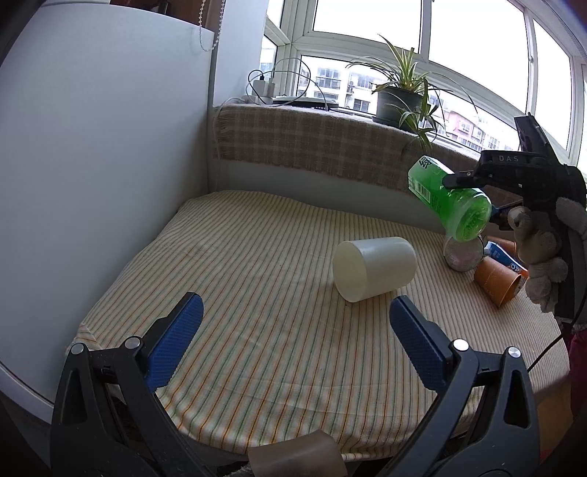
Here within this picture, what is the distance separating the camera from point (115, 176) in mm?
247

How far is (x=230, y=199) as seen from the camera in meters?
0.456

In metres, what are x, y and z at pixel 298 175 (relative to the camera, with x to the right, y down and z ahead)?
(0.009, -0.129, 0.500)

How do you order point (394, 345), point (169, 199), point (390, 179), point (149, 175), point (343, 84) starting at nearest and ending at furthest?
point (394, 345) < point (149, 175) < point (169, 199) < point (390, 179) < point (343, 84)

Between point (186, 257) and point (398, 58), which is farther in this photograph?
point (398, 58)

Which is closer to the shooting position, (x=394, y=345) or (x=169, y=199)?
(x=394, y=345)

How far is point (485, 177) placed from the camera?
6.34 inches

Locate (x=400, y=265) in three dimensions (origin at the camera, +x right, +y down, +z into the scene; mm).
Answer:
(125, 38, 245)

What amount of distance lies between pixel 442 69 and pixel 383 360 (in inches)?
53.54

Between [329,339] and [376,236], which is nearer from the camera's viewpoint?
[329,339]

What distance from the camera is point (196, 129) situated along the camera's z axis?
0.432m

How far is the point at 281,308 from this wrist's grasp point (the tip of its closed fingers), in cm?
12.5

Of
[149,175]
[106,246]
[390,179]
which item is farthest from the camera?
[390,179]

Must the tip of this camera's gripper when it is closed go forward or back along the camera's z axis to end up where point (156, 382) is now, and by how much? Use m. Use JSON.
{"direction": "back", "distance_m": 0.075}

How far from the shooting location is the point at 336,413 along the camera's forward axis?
0.147 meters

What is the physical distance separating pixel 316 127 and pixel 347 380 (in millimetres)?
444

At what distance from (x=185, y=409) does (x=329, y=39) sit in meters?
1.357

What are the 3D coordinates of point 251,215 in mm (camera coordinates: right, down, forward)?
(-78, -32, 407)

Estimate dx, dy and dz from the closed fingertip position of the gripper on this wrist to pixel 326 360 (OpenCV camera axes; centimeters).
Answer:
(3.2, 9.1, 6.6)

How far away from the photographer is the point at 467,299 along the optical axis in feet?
0.909

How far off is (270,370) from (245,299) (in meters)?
0.092

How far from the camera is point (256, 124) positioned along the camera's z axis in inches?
17.85

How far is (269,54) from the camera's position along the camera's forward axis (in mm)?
817

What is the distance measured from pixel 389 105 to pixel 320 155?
250mm

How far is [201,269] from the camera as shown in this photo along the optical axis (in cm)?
27.5

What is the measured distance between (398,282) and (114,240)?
0.407 m

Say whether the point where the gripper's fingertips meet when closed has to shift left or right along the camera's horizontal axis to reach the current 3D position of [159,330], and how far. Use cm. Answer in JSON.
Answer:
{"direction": "left", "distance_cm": 5.2}
